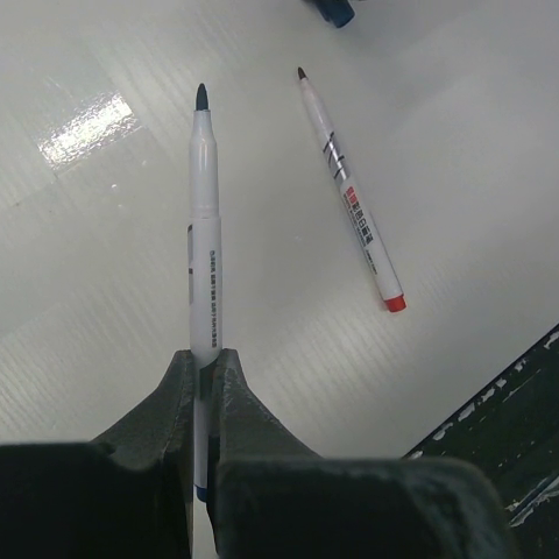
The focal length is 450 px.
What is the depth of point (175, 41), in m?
0.224
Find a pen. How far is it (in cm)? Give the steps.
Pixel: (361, 218)
Endpoints: (301, 69), (398, 310)
Apparent span = √((398 − 301)² + (310 − 69)²) = 260 px
True span ≈ 13.4 cm
Distance from the camera = focal length × true span / apparent span = 450 × 13.4 / 260 = 23.2 cm
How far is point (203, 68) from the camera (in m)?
0.226
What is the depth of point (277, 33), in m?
0.234
